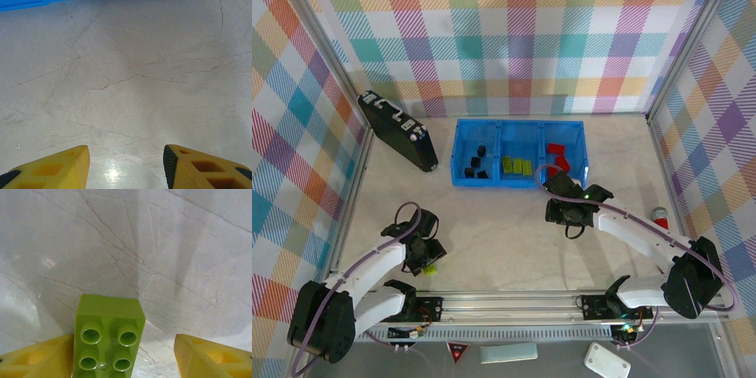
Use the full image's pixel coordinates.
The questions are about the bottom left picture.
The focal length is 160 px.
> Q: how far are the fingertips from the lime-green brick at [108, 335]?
2.9 cm
